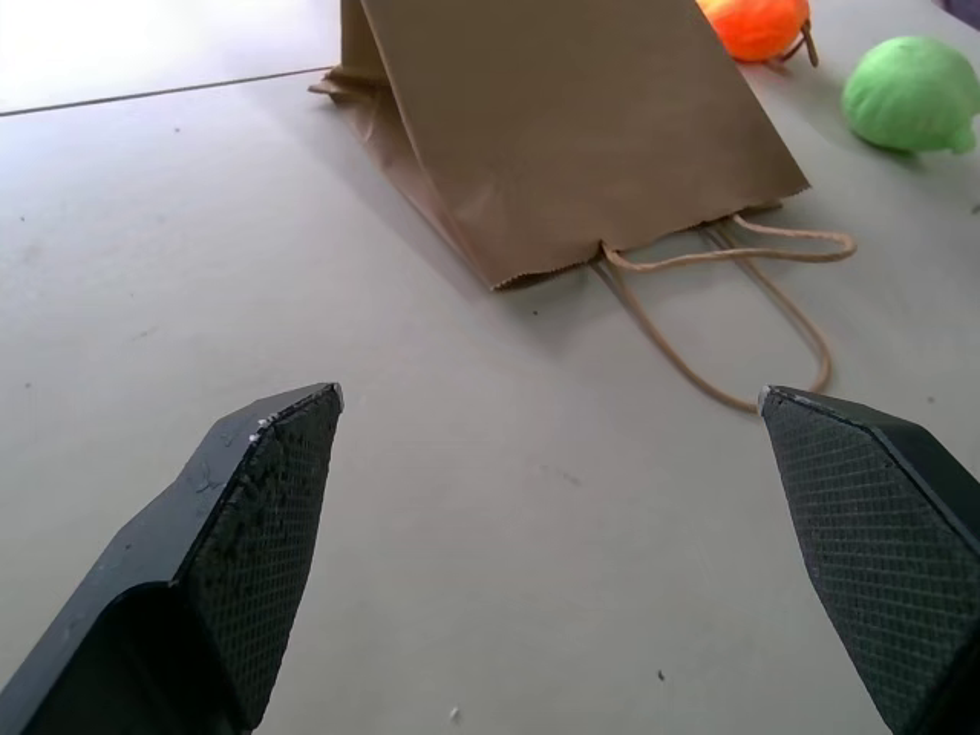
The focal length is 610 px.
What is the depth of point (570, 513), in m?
0.189
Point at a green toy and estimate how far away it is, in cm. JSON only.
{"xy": [913, 88], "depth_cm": 36.0}
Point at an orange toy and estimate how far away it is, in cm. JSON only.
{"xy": [757, 29], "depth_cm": 40.1}
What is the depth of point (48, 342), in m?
0.190
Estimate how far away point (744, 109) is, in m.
0.316
